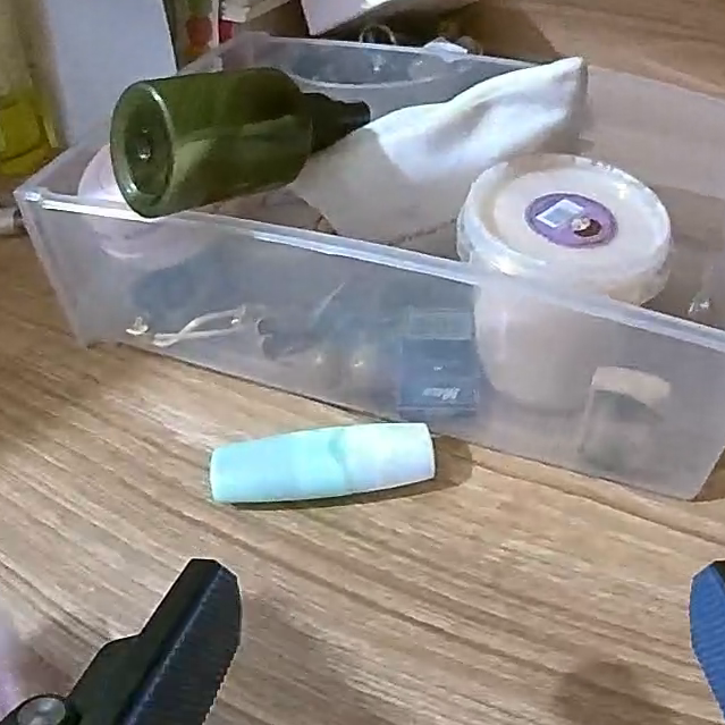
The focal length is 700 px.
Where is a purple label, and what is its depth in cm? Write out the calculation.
Position in the image: (570, 219)
Edges: (525, 219), (615, 219)
Apparent span = 615 - 525 = 90 px
True span ≈ 2.8 cm
Distance = focal length × true span / apparent span = 700 × 2.8 / 90 = 21.8 cm
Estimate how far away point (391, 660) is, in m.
0.180
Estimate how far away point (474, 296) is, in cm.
18.0
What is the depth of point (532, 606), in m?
0.192
